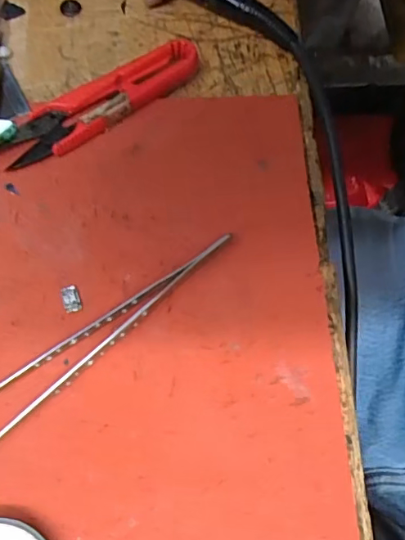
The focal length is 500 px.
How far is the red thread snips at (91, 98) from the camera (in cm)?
22.7
